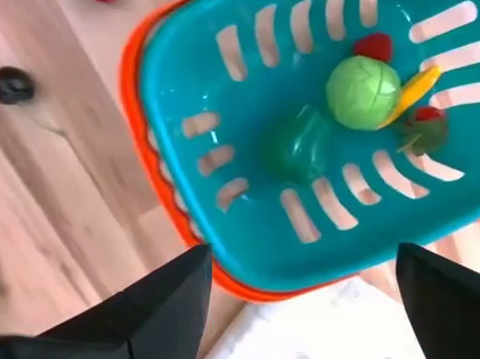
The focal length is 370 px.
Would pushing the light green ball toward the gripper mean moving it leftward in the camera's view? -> Yes
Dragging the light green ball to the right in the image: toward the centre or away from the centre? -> Away from the centre
